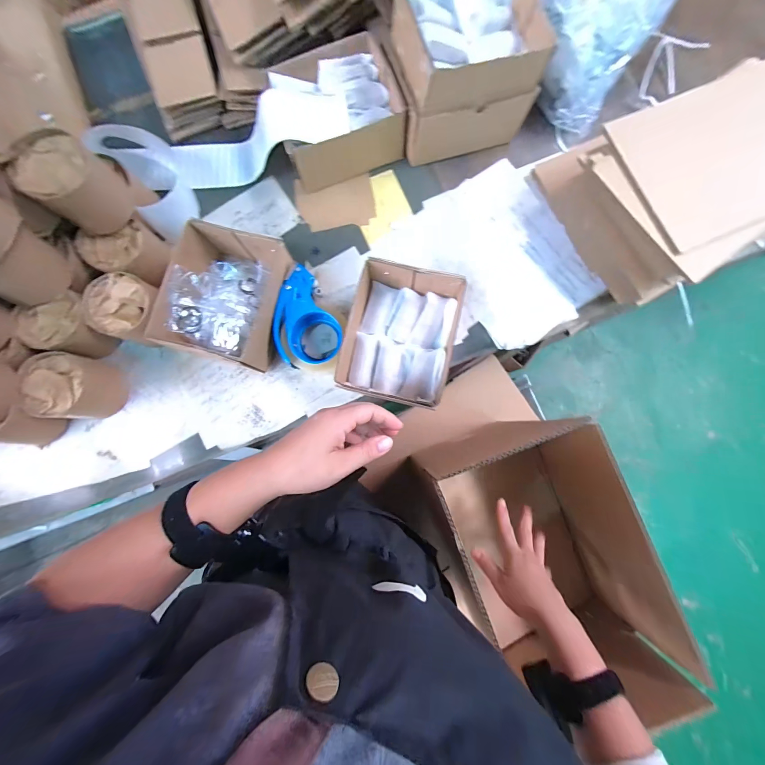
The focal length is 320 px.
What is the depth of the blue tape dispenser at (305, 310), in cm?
50.6
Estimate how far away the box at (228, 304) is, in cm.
49.6
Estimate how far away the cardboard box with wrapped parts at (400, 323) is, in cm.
48.6
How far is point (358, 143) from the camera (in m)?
0.496
